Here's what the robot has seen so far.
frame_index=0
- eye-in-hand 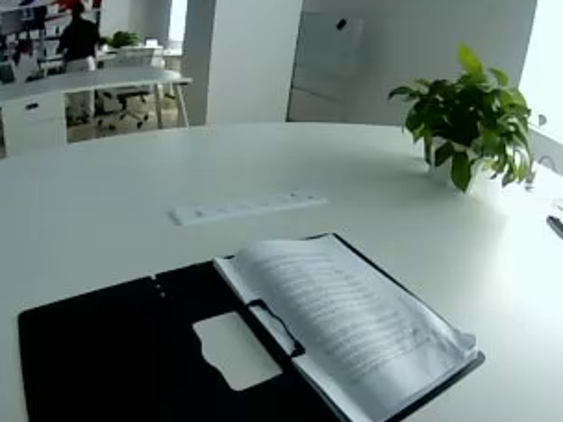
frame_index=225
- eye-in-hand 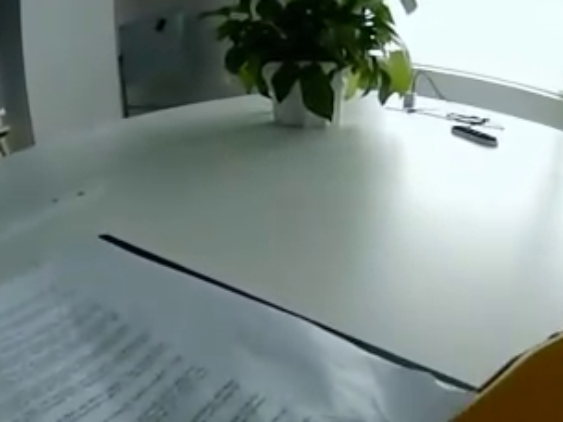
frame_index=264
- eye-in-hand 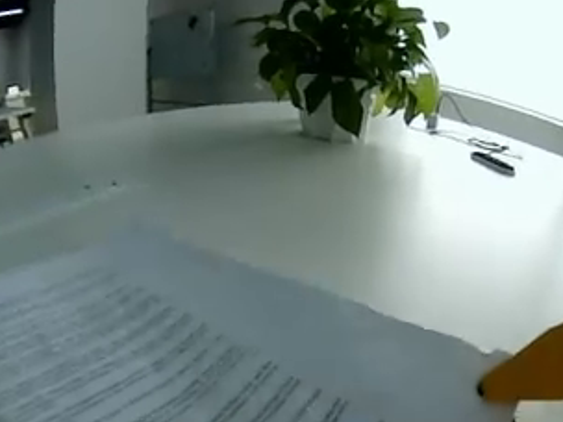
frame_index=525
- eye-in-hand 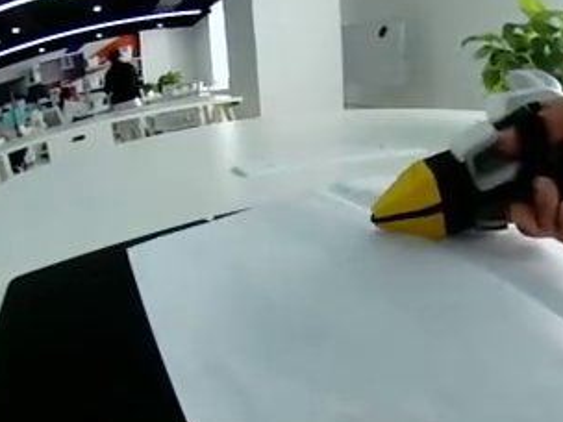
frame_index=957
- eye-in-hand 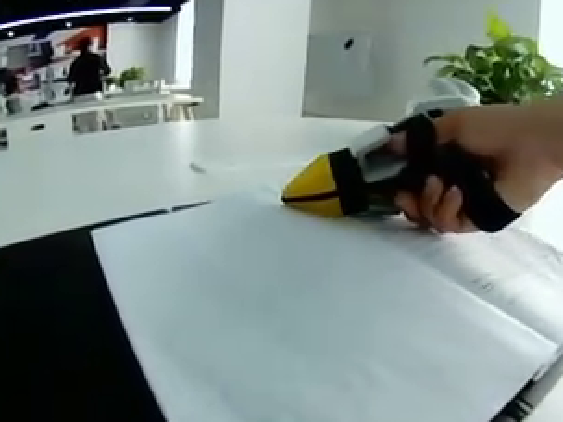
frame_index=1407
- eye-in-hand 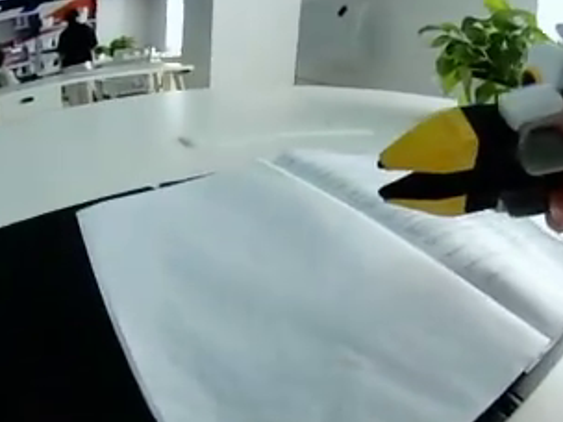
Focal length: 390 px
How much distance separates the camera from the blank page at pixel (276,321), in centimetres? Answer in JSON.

{"estimate_cm": 18.2}

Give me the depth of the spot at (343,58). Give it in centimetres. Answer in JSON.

{"estimate_cm": 330.0}

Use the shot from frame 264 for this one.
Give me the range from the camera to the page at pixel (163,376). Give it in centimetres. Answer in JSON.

{"estimate_cm": 16.1}

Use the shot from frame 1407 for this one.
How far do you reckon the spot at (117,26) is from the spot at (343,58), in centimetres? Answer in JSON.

{"estimate_cm": 462.8}

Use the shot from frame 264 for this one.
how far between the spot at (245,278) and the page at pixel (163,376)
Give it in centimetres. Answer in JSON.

{"estimate_cm": 10.0}

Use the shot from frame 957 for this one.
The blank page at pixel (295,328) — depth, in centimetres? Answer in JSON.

{"estimate_cm": 18.9}

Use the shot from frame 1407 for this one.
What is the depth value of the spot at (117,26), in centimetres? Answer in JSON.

{"estimate_cm": 587.3}

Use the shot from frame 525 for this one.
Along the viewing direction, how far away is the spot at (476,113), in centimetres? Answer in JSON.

{"estimate_cm": 133.5}

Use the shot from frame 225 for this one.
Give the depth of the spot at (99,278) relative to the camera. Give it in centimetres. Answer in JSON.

{"estimate_cm": 23.1}

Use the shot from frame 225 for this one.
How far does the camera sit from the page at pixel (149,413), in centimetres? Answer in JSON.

{"estimate_cm": 13.1}

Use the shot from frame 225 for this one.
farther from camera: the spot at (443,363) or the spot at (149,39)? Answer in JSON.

{"estimate": "spot at (149,39)"}

